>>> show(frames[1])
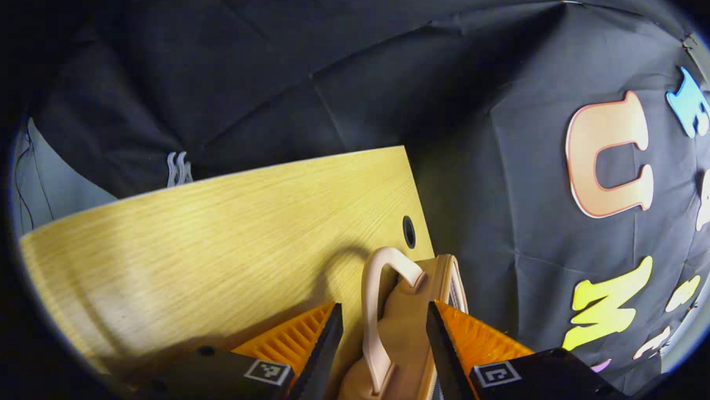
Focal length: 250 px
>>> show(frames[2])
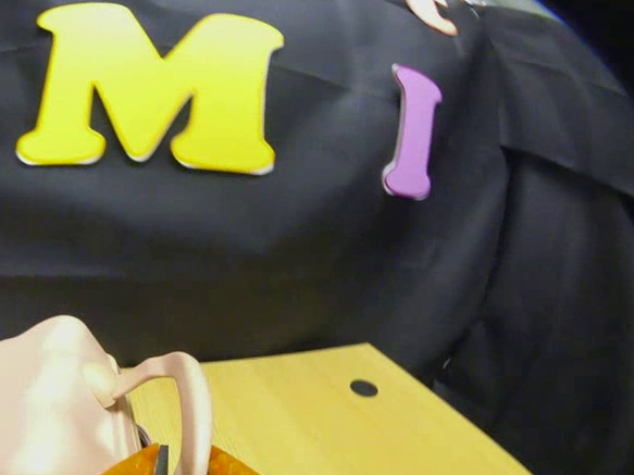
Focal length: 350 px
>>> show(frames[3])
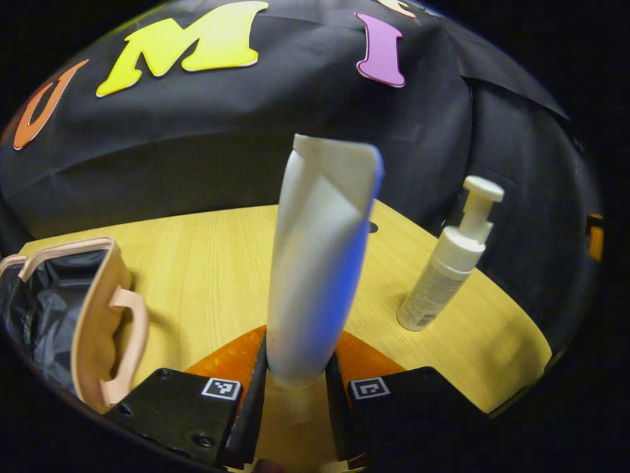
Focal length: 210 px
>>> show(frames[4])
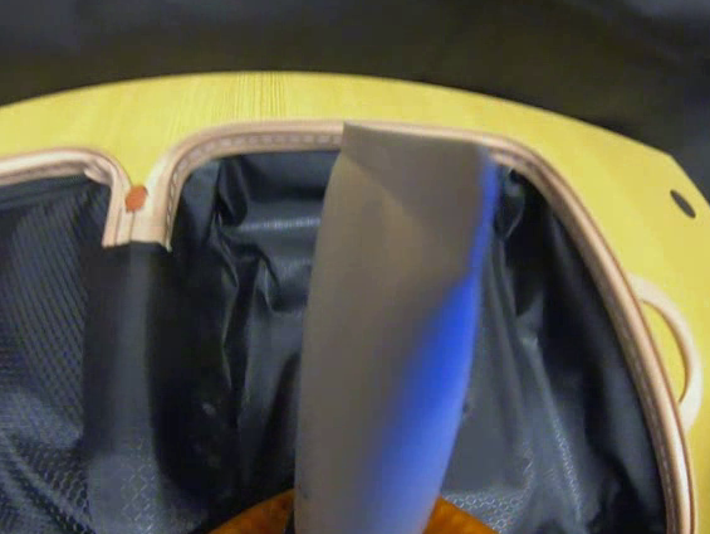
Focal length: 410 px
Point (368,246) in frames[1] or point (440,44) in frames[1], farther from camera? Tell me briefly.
Point (440,44) in frames[1] sits farther back.
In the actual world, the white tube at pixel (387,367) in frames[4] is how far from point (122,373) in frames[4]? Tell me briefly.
Estimated: 8 centimetres.
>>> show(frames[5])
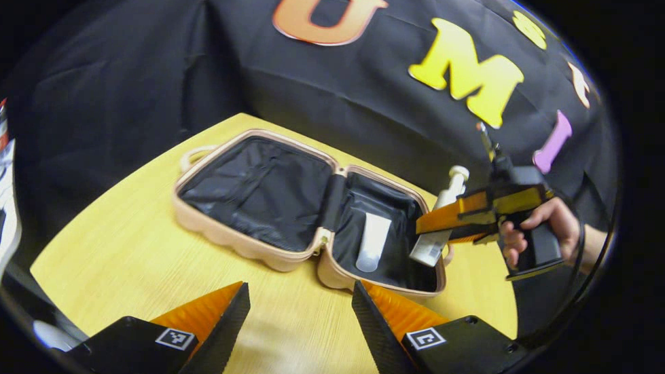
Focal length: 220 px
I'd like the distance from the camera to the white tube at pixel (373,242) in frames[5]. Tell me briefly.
Roughly 36 centimetres from the viewpoint.
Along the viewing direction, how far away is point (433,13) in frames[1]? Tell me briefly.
Somewhere near 25 centimetres.
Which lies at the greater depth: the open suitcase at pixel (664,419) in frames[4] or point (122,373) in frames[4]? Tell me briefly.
That's the open suitcase at pixel (664,419) in frames[4].
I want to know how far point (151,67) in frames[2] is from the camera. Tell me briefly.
Roughly 35 centimetres.
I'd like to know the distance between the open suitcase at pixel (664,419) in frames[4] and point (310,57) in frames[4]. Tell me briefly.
Roughly 38 centimetres.
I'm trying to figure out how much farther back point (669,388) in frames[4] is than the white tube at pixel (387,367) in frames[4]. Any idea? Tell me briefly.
Around 7 centimetres deeper.
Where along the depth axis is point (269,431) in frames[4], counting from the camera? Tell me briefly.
It's about 15 centimetres away.
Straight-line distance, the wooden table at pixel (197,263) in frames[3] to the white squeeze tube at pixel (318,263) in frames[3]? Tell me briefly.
My estimate is 26 centimetres.
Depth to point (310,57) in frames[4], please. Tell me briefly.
It's about 31 centimetres away.
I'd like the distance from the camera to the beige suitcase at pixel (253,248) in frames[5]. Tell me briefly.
Its depth is about 23 centimetres.
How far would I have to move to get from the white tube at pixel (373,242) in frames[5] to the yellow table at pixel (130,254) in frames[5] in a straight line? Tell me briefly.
Straight line: 37 centimetres.
